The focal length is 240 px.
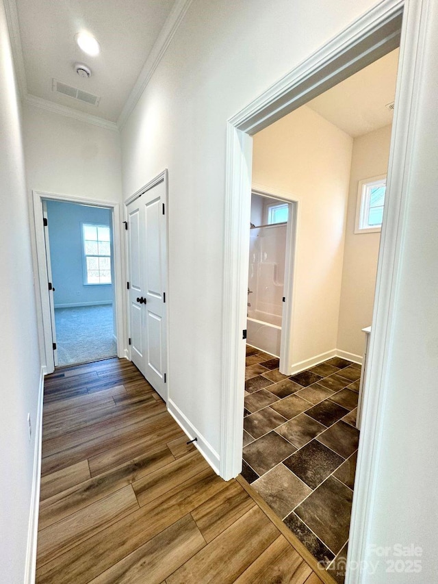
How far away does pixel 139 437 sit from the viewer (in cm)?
190

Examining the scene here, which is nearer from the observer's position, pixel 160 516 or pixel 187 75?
pixel 160 516

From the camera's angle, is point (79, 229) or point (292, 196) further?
point (79, 229)

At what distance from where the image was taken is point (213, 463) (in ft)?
5.34

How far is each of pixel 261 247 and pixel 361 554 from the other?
382 cm

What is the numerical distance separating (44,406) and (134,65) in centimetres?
336

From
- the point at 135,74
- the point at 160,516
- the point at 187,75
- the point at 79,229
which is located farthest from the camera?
the point at 79,229

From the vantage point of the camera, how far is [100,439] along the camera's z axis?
1880 millimetres

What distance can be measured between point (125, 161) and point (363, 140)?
314cm

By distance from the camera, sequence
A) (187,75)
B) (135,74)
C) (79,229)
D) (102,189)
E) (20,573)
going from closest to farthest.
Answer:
(20,573) → (187,75) → (135,74) → (102,189) → (79,229)

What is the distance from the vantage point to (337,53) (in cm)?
85

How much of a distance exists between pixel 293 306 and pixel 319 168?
5.69 feet

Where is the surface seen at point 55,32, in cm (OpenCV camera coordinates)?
(-130, -206, 187)

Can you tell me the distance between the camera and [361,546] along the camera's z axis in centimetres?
87

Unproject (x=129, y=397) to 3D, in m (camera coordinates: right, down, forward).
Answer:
(-0.93, 1.10, 2.46)

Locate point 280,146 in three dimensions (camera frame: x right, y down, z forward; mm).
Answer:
(659, -1551, 2506)

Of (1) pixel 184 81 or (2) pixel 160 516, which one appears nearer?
(2) pixel 160 516

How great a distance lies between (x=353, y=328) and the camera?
334cm

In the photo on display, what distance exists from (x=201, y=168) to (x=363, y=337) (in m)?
3.08

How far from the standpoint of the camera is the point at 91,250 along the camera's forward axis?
7137 millimetres

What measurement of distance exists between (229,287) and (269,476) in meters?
1.30

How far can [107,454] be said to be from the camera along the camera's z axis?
174 centimetres

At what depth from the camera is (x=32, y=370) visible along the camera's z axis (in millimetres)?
1818
